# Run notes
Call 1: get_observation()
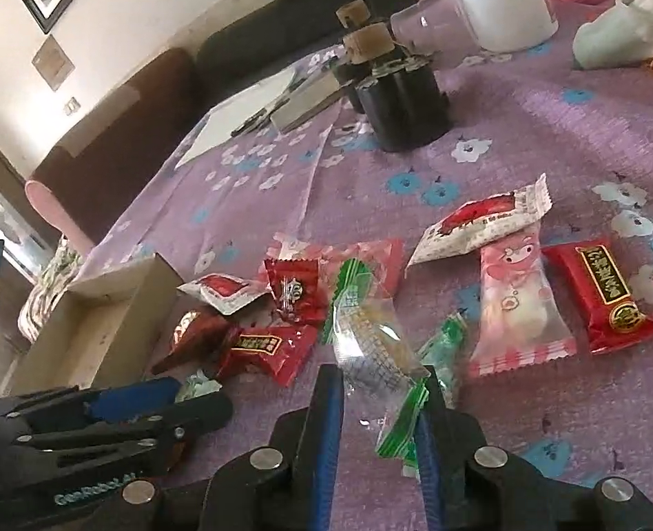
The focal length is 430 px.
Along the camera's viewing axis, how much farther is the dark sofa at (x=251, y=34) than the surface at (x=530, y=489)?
I'd say 1396 millimetres.
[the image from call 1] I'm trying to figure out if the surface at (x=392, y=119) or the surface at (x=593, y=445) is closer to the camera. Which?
Looks like the surface at (x=593, y=445).
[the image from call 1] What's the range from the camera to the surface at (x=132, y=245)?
It's about 479 millimetres away.
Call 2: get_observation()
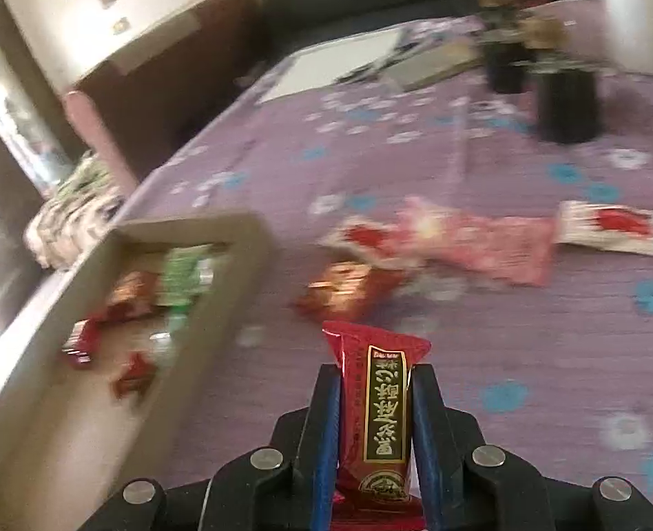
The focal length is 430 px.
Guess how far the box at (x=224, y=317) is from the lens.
Depth: 264 millimetres.
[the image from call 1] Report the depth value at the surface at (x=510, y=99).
It's roughly 259 millimetres from the lens.
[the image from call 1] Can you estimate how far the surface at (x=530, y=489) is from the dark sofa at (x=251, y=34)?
Approximately 1712 millimetres.
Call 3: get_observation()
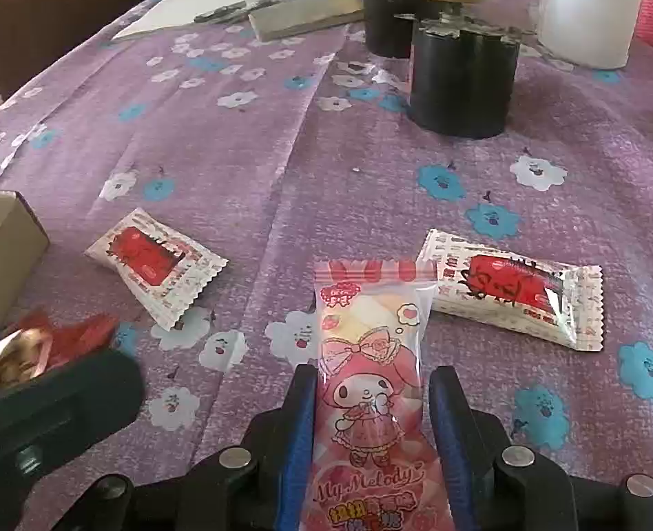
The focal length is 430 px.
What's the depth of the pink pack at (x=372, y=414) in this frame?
The camera is 102 millimetres from the pink pack at (x=372, y=414).
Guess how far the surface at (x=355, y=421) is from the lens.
Close to 101 millimetres.
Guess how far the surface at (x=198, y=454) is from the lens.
I'd say 129 millimetres.
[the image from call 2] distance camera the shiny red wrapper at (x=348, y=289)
The camera is 222 millimetres from the shiny red wrapper at (x=348, y=289).
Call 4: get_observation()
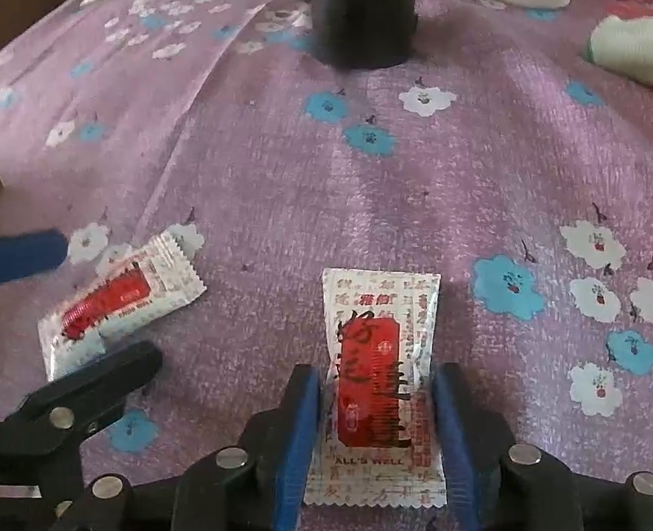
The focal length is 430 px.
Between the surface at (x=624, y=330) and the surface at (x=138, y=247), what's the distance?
Somewhere around 193 millimetres.
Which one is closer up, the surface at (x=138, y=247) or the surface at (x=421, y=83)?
The surface at (x=138, y=247) sits closer.
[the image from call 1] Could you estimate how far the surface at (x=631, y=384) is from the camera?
118 millimetres from the camera.
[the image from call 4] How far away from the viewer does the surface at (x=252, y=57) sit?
About 233 millimetres from the camera.
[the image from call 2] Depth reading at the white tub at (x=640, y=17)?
The white tub at (x=640, y=17) sits about 258 millimetres away.
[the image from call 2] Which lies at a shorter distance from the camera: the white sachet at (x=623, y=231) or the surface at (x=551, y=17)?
Looks like the white sachet at (x=623, y=231).
